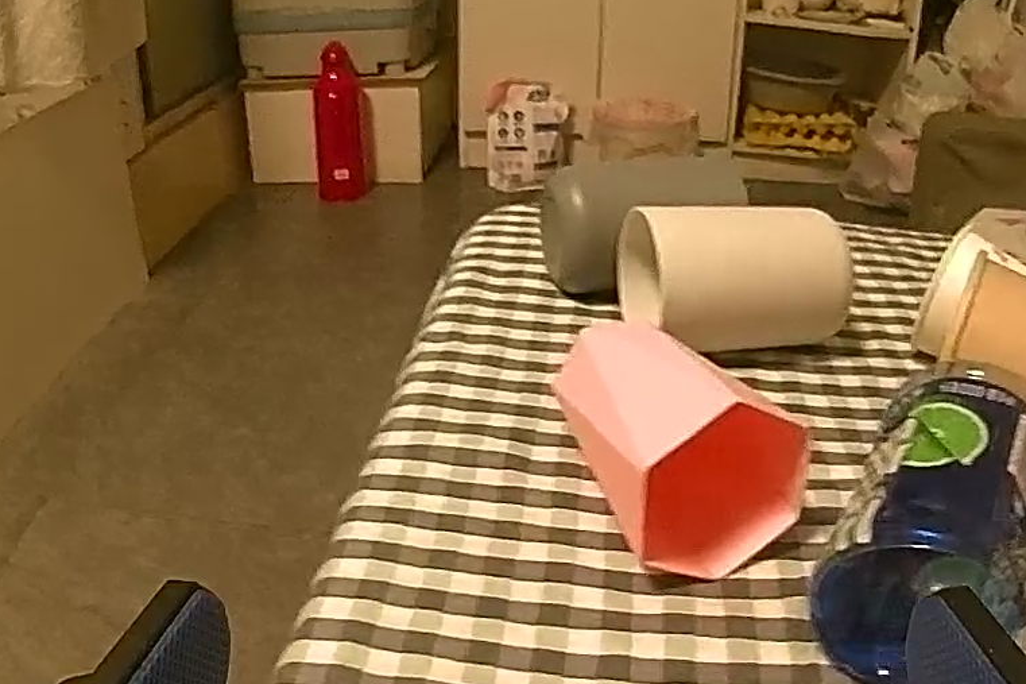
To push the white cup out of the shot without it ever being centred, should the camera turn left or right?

left

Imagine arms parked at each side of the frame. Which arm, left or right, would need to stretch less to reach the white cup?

right

